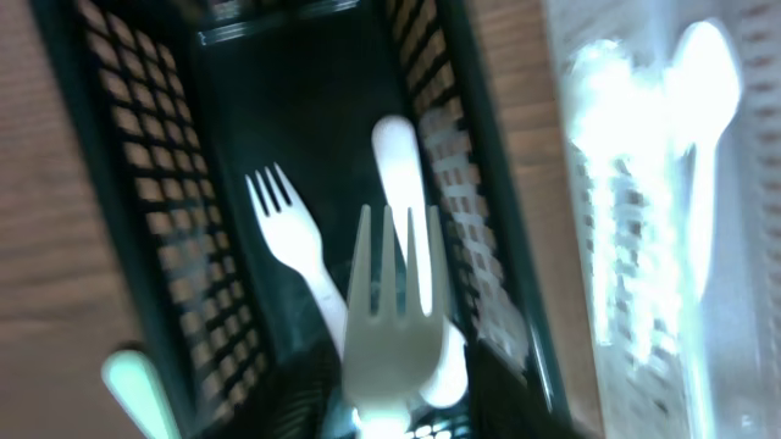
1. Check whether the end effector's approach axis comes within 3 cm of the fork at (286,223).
No
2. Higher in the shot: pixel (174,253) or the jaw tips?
Pixel (174,253)
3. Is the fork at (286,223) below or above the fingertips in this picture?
Above
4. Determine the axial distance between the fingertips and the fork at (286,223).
10.7 cm
